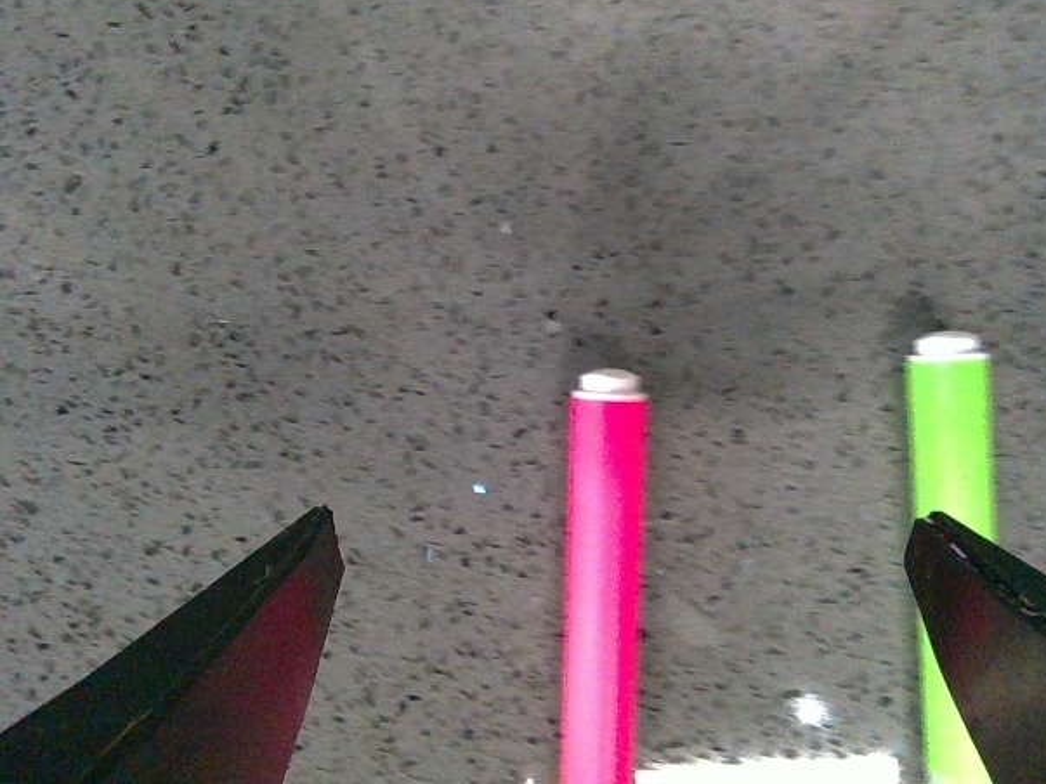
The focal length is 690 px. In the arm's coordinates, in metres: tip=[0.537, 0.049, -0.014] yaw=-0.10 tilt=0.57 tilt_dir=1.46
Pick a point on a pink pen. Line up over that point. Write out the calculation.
Pink pen: at (607, 472)
Where the gripper would land: (592, 497)
Gap right in the image ~ 0.002 m
Gap up in the image ~ 0.005 m
Image right, in the arm's axes = (cos(yaw), sin(yaw)) = (cos(-0.10), sin(-0.10)) = (0.995, -0.100)
Image up, in the arm's axes = (-sin(yaw), cos(yaw)) = (0.100, 0.995)
Move = gap right * image right + gap up * image up = 0.002 * (0.995, -0.100) + 0.005 * (0.100, 0.995) = (0.002, 0.005) m
Goal = tip + move = (0.537, 0.049) + (0.002, 0.005) = (0.539, 0.054) m
Length of the move = sqrt(0.002**2 + 0.005**2) = 0.005 m
Already lined up (within 0.02 m)? 0.005 < 0.02, so yes
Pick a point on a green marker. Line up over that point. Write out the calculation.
Green marker: at (949, 418)
Where the gripper would land: (592, 497)
Gap right in the image ~ 0.073 m
Gap up in the image ~ 0.017 m
Image right, in the arm's axes = (cos(yaw), sin(yaw)) = (cos(-0.10), sin(-0.10)) = (0.995, -0.100)
Image up, in the arm's axes = (-sin(yaw), cos(yaw)) = (0.100, 0.995)
Move = gap right * image right + gap up * image up = 0.073 * (0.995, -0.100) + 0.017 * (0.100, 0.995) = (0.074, 0.010) m
Goal = tip + move = (0.537, 0.049) + (0.074, 0.010) = (0.611, 0.059) m
Length of the move = sqrt(0.074**2 + 0.010**2) = 0.075 m
Already lined up (within 0.02 m)? 0.075 >= 0.02, so no
